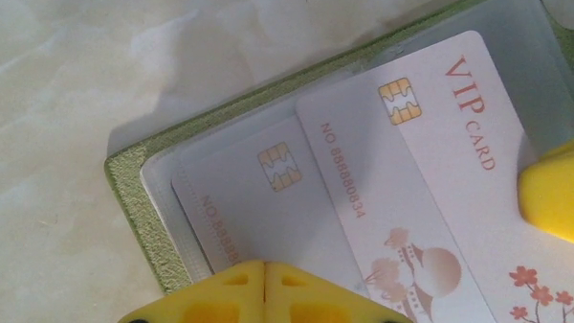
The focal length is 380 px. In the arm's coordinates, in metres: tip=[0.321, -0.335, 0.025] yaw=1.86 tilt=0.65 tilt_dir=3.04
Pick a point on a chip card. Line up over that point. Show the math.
Chip card: at (240, 199)
Going straight down, the gripper lands at: (254, 273)
Gap right in the picture ≈ -0.006 m
Gap up in the picture ≈ 0.021 m
Picture right, in the arm's axes = (cos(yaw), sin(yaw)) = (cos(1.86), sin(1.86)) = (-0.285, 0.958)
Picture up, in the arm's axes = (-sin(yaw), cos(yaw)) = (-0.958, -0.285)
Move = gap right × picture right + gap up × picture up = -0.006 × (-0.285, 0.958) + 0.021 × (-0.958, -0.285) = (-0.018, -0.012) m
New position = tip + move = (0.321, -0.335) + (-0.018, -0.012) = (0.303, -0.347) m
Distance to move = √((-0.018)² + (-0.012)²) = 0.022 m
Already lined up (within 0.02 m)? 0.022 ≥ 0.02, so no
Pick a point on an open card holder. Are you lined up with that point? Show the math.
Open card holder: at (139, 199)
Going straight down, the gripper lands at: (254, 273)
Gap right in the picture ≈ -0.031 m
Gap up in the picture ≈ 0.021 m
Picture right, in the arm's axes = (cos(yaw), sin(yaw)) = (cos(1.86), sin(1.86)) = (-0.285, 0.958)
Picture up, in the arm's axes = (-sin(yaw), cos(yaw)) = (-0.958, -0.285)
Move = gap right × picture right + gap up × picture up = -0.031 × (-0.285, 0.958) + 0.021 × (-0.958, -0.285) = (-0.011, -0.036) m
New position = tip + move = (0.321, -0.335) + (-0.011, -0.036) = (0.310, -0.371) m
Distance to move = √((-0.011)² + (-0.036)²) = 0.038 m
Lined up (within 0.02 m)? 0.038 ≥ 0.02, so no
